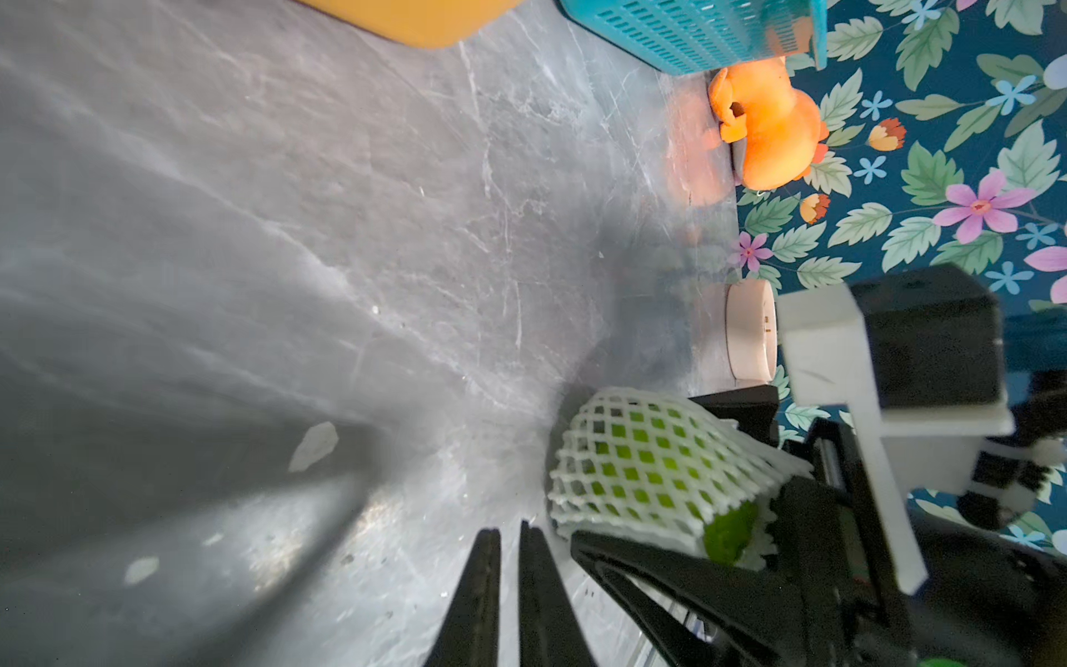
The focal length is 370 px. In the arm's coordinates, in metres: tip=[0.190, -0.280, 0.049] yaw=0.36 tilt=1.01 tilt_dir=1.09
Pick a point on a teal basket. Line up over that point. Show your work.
Teal basket: at (687, 35)
Going straight down, the gripper lands at: (424, 514)
Error right in the image: about 0.150 m
Error up in the image: about 0.243 m
Image right, in the arm's axes = (cos(yaw), sin(yaw)) = (cos(0.36), sin(0.36)) = (0.936, 0.352)
Image up, in the arm's axes = (-sin(yaw), cos(yaw)) = (-0.352, 0.936)
Move = error right * image right + error up * image up = 0.150 * (0.936, 0.352) + 0.243 * (-0.352, 0.936) = (0.055, 0.280) m
New position = tip + move = (0.190, -0.280) + (0.055, 0.280) = (0.245, 0.000) m
Length of the move = sqrt(0.055^2 + 0.280^2) = 0.285 m
Already lined up (within 0.02 m)? 0.285 >= 0.02, so no
